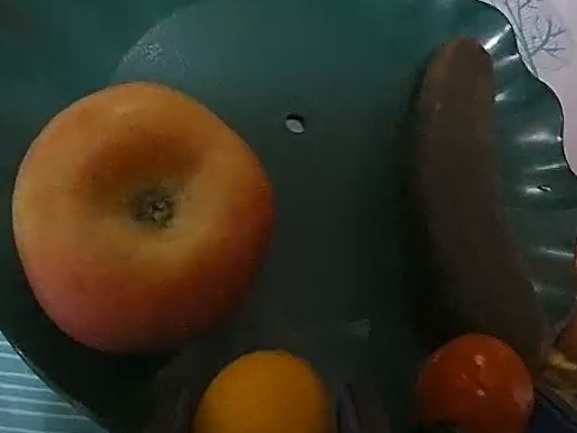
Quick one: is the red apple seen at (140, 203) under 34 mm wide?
no
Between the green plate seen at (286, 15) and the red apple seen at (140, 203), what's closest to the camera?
red apple
